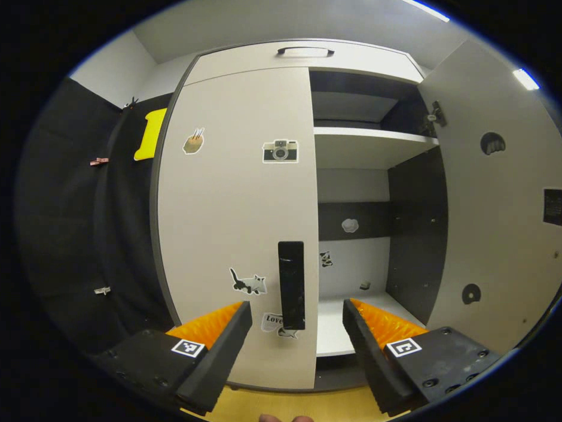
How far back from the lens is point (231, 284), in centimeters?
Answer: 26.2 cm
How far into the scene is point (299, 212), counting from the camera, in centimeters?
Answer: 25.3 cm
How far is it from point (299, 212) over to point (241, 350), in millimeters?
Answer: 313 mm
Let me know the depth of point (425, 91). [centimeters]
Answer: 21.8 cm
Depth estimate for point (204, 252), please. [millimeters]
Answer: 266 mm
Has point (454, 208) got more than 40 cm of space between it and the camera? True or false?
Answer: false
